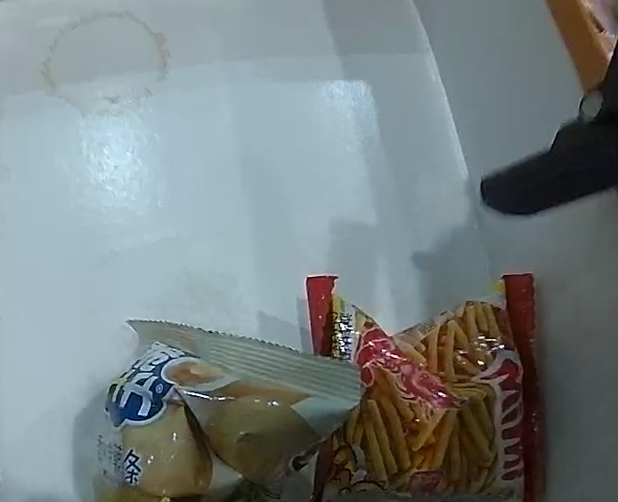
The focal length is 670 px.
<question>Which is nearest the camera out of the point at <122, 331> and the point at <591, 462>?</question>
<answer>point at <591, 462></answer>
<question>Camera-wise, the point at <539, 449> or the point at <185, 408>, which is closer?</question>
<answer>point at <185, 408></answer>
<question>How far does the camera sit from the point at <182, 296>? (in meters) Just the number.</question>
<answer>0.249</answer>
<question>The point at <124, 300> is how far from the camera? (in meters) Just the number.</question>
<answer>0.245</answer>
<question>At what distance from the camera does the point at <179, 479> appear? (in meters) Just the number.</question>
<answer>0.159</answer>
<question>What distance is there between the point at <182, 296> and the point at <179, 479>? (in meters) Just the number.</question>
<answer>0.100</answer>
